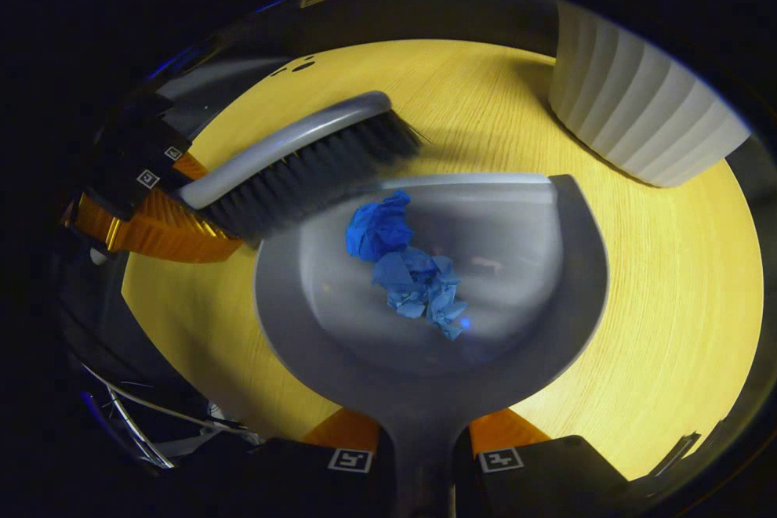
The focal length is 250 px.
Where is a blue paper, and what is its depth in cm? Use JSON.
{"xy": [378, 232], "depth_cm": 14.2}
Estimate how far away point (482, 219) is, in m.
0.141
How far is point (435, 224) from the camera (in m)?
0.144
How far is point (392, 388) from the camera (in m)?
0.119
